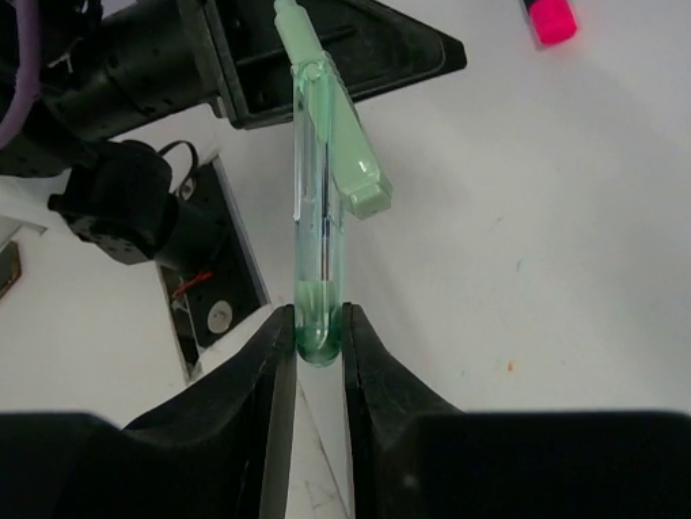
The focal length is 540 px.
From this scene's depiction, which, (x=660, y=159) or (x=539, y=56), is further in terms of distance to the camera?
(x=539, y=56)

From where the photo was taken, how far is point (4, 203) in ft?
1.307

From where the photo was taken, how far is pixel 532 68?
0.384 metres

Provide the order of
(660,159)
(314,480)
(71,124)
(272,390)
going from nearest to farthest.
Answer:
1. (272,390)
2. (71,124)
3. (660,159)
4. (314,480)

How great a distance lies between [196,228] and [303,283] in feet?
1.168

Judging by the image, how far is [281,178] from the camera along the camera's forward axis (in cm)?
49.9

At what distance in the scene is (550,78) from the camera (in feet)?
1.226

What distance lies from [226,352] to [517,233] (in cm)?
25.8

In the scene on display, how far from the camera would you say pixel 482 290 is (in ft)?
1.145

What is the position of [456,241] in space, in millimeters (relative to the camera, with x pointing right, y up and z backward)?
(77, 13, -372)

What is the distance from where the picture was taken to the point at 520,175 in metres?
0.361

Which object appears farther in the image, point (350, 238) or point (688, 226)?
point (350, 238)

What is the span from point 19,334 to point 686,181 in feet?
2.412

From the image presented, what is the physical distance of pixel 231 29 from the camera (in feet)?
0.681

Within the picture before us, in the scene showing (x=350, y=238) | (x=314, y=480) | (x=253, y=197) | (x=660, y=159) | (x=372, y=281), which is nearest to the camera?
(x=660, y=159)

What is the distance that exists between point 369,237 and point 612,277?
0.175 meters

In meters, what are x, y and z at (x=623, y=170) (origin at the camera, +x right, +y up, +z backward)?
(0.168, 0.054, -0.323)

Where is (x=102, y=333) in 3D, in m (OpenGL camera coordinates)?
(-0.264, -0.080, -0.580)

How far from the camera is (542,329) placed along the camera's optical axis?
0.319 meters

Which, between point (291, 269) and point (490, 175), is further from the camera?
point (291, 269)

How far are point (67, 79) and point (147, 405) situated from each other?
0.329 m

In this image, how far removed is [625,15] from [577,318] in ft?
0.694

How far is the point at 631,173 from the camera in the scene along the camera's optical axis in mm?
320
